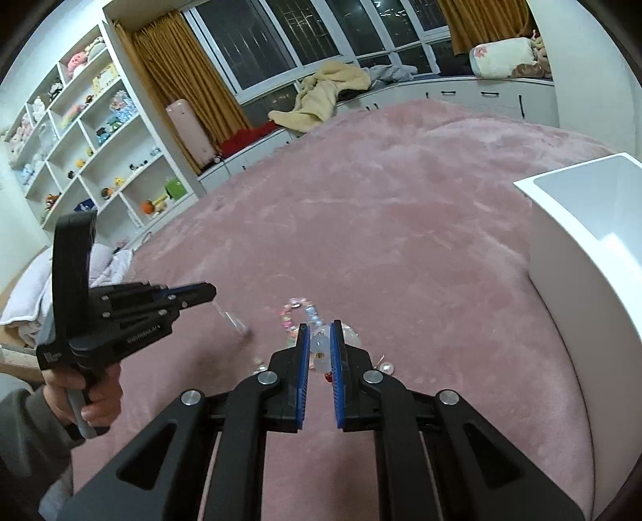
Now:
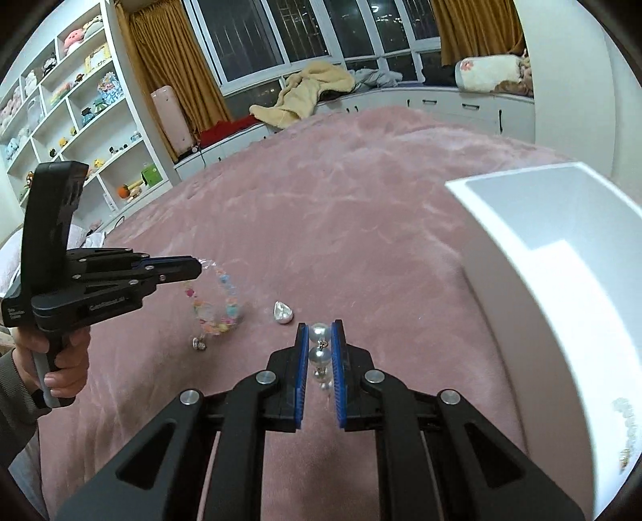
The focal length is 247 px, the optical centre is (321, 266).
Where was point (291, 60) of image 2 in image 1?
[303, 63]
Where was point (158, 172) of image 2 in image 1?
[182, 185]
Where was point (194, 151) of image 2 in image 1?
[216, 162]
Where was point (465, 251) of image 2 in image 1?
[531, 254]
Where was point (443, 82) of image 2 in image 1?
[459, 72]
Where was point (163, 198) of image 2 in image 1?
[190, 212]
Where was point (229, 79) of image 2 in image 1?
[243, 87]
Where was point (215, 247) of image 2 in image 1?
[255, 262]
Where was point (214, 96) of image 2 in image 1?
[231, 106]
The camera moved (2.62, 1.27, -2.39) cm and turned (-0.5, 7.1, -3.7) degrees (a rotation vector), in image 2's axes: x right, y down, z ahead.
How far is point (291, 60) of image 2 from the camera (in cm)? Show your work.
Match in image 1: (303, 63)
Lens distortion: too large to triangulate
Depth ≈ 174.0 cm
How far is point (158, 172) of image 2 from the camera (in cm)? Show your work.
Match in image 1: (182, 185)
Lens distortion: too large to triangulate
Depth ≈ 108.1 cm
